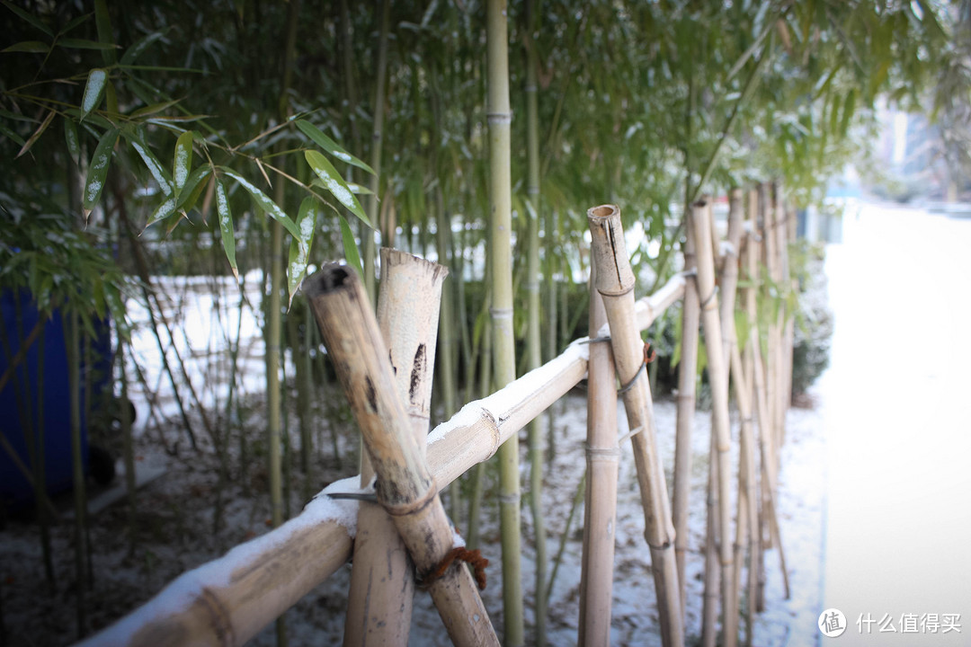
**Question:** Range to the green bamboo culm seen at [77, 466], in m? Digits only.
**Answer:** 1.519

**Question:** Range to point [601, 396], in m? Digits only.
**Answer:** 0.823

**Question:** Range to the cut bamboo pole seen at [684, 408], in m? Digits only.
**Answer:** 1.139

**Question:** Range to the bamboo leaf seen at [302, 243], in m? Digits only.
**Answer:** 0.599

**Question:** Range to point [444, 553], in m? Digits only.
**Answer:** 0.536

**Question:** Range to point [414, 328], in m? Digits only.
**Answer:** 0.515

